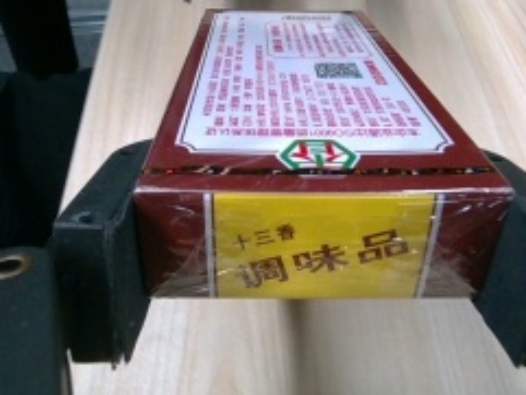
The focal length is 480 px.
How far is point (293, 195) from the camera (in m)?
0.072
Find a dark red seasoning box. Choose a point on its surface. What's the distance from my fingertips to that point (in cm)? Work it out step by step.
Where the fingertips would meet: at (294, 165), depth ≈ 11.2 cm
Dark red seasoning box: at (324, 193), depth ≈ 7.2 cm
Ahead = object depth − fingertip depth = 7.2 − 11.2 = -4.0 cm
Right of the fingertips ≈ 0.1 cm
Down from the fingertips ≈ 0.2 cm
Total distance = √(ahead² + right² + down²) = √((-4.0)² + 0.1² + 0.2²) = 4.0 cm
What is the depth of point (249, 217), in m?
0.073
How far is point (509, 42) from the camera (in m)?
0.236
